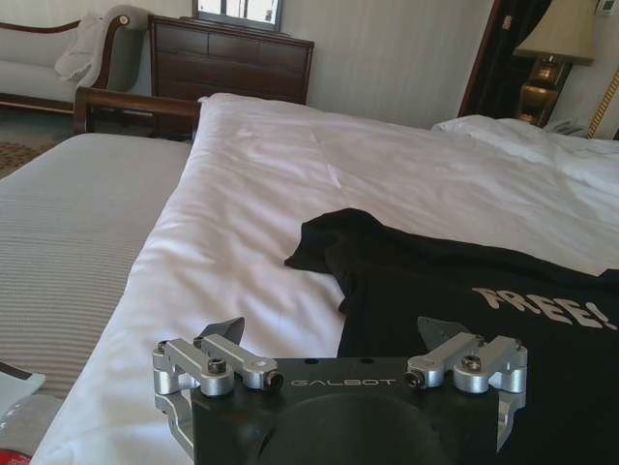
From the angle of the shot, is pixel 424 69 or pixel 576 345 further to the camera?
pixel 424 69

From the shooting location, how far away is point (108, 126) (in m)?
2.897

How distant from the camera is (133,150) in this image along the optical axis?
1295 millimetres

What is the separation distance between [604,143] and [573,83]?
1172 millimetres

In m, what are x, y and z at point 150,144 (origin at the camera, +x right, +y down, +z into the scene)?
(-0.595, -0.342, 1.401)

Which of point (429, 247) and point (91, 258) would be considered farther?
point (91, 258)

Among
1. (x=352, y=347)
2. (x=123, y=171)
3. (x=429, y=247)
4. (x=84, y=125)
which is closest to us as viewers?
(x=352, y=347)

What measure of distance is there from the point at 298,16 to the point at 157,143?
2307mm

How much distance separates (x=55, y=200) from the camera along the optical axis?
89.3 centimetres

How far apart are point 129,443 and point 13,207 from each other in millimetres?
818

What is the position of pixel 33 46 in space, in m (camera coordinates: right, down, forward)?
(-2.084, -1.433, 2.833)

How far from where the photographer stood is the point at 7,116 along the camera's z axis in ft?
9.155

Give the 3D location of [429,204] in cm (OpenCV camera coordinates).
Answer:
(23.3, -6.4, 75.0)

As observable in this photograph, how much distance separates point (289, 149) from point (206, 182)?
307 mm

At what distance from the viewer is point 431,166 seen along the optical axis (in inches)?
39.80

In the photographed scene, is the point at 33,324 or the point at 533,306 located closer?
the point at 533,306

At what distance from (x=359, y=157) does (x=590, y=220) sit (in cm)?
54.4

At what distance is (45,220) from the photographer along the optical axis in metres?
0.807

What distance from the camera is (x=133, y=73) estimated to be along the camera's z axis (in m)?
2.920

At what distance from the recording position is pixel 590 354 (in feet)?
1.298

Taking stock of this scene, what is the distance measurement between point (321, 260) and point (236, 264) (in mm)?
102

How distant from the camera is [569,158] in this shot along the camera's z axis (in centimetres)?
125.7

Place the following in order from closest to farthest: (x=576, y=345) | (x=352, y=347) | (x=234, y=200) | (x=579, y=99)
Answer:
(x=352, y=347) → (x=576, y=345) → (x=234, y=200) → (x=579, y=99)
